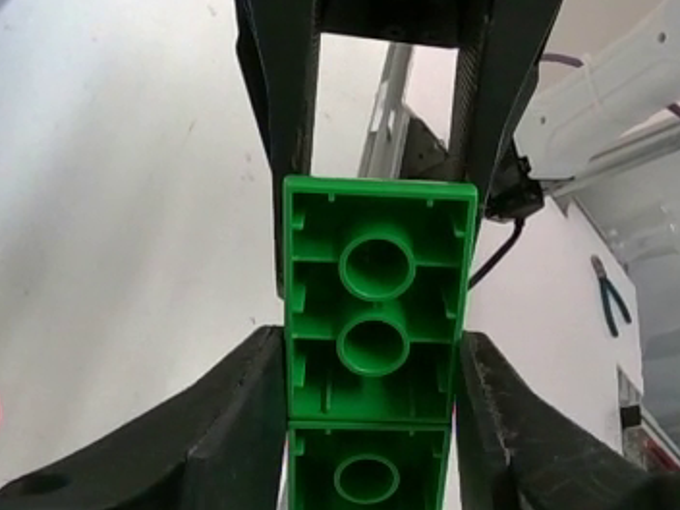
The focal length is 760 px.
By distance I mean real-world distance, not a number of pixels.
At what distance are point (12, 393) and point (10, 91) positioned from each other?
0.540 ft

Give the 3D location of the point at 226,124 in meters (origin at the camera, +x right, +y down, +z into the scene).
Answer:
(-0.080, -0.093, 0.553)

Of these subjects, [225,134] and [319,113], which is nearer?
[225,134]

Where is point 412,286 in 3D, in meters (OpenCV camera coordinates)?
(0.014, 0.006, 0.141)

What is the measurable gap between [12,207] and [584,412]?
2.297ft

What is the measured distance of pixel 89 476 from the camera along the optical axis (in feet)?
0.257

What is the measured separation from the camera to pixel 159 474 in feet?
0.257

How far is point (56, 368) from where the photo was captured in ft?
1.283

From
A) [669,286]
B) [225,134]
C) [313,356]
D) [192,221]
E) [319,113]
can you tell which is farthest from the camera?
[669,286]

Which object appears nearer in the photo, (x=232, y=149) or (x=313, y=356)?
(x=313, y=356)

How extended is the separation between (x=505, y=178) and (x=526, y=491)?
0.572 m

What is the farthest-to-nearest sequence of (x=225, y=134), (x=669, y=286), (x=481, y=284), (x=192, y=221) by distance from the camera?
(x=669, y=286) → (x=481, y=284) → (x=225, y=134) → (x=192, y=221)

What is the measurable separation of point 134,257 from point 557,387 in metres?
0.559

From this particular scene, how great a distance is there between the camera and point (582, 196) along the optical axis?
111.2 centimetres

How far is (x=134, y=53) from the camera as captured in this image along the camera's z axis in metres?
0.505

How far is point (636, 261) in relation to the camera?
1.191 m

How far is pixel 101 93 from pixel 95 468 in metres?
0.426

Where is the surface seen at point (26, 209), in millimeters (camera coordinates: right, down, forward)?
(-162, -24, 407)

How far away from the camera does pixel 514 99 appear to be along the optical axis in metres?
0.152

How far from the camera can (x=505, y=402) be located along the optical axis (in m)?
0.101

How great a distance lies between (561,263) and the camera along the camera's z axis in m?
0.982

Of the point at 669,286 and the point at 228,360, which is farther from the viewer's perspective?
the point at 669,286

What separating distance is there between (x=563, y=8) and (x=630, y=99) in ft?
1.353
